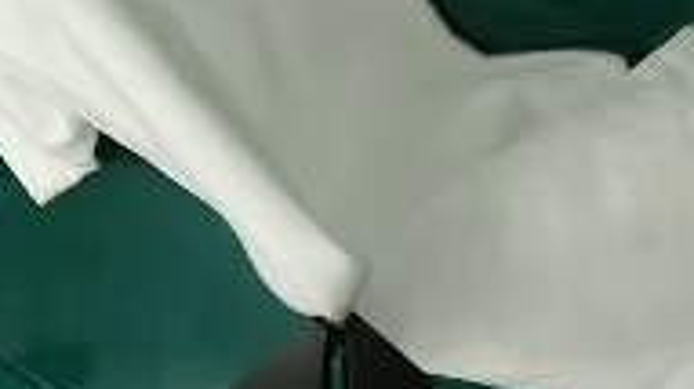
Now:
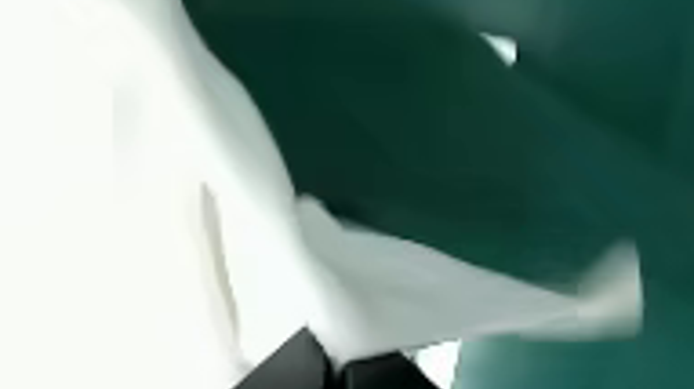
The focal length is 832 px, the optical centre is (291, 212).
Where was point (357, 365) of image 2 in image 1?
on the gripper
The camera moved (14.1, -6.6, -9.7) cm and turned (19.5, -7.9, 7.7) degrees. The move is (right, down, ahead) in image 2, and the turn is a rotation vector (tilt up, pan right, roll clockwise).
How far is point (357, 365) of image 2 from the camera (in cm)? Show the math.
Same point in image 1: it moves with the camera, so can't triangulate
Depth by eye ≈ 13.9 cm
